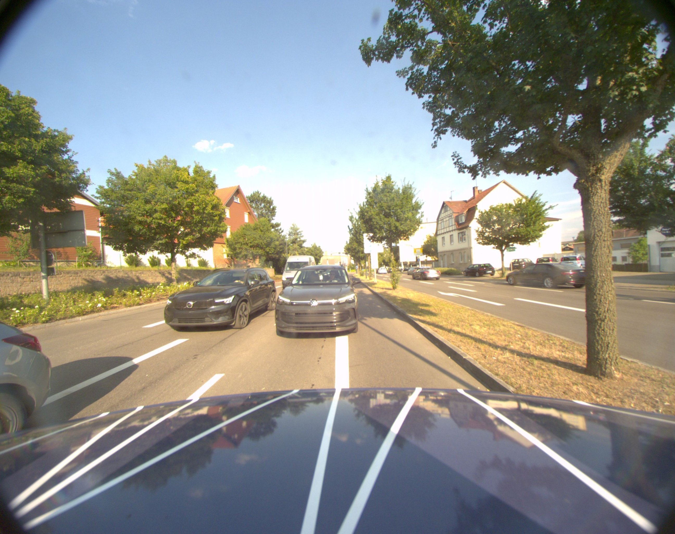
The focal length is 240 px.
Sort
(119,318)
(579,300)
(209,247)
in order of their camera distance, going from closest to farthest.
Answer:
(119,318)
(579,300)
(209,247)

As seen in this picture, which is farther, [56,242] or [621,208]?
[621,208]

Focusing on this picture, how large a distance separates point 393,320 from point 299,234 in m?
47.4

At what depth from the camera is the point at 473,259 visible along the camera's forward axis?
32.6 metres

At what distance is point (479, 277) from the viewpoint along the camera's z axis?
25.4 m

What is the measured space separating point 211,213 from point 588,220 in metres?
16.4

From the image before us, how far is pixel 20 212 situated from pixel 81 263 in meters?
16.2

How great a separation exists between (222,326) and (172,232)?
39.1ft

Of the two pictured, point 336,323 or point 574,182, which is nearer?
point 574,182

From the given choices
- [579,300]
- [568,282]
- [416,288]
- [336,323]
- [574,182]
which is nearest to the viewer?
[574,182]

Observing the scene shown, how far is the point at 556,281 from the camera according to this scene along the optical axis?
1257 centimetres

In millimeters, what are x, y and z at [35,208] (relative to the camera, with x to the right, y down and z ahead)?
(-10146, -2022, 7933)

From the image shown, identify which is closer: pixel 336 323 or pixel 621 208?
pixel 336 323

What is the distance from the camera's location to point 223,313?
567 centimetres

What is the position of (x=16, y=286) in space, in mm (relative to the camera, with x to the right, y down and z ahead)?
(-19003, 974, 13979)

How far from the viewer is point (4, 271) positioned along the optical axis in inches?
566

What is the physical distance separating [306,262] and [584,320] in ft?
48.7

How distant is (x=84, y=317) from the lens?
8.45 metres

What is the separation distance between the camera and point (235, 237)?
78.9 feet

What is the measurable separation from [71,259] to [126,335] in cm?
2015

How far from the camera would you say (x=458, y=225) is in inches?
1409

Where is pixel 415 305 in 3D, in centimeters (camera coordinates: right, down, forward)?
(285, 135, 885)

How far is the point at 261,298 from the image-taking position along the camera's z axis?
25.2 feet
